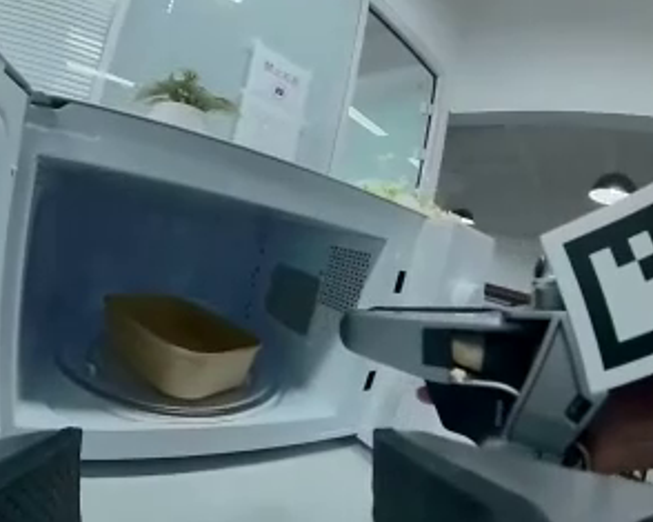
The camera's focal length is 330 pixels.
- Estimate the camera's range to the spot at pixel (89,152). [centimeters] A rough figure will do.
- Roughly 15 centimeters from the viewpoint.
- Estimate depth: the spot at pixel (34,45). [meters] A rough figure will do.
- Roughly 0.64 meters from the viewpoint.
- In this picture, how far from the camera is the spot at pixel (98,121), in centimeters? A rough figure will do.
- About 15 centimeters.
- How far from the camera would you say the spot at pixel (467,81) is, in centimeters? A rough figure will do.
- 240 centimeters or so.
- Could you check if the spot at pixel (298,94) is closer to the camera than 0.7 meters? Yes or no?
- no
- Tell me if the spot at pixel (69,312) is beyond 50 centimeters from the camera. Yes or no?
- no
